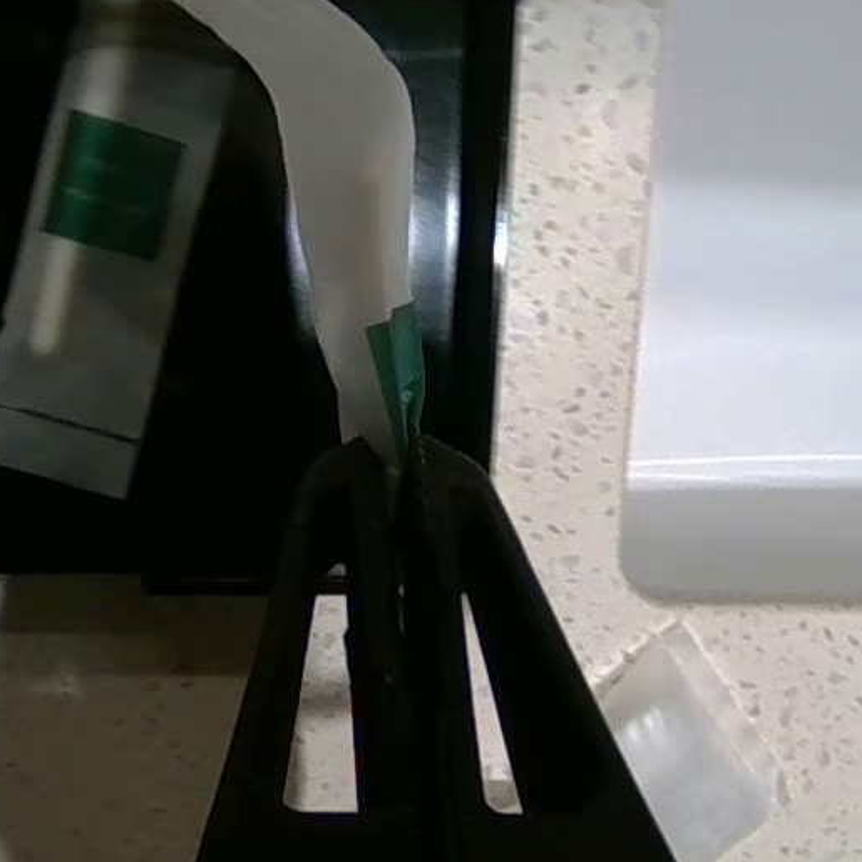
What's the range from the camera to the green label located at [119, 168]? Estimated at 25.0 cm.
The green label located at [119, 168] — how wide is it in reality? I'd estimate 2.6 cm.
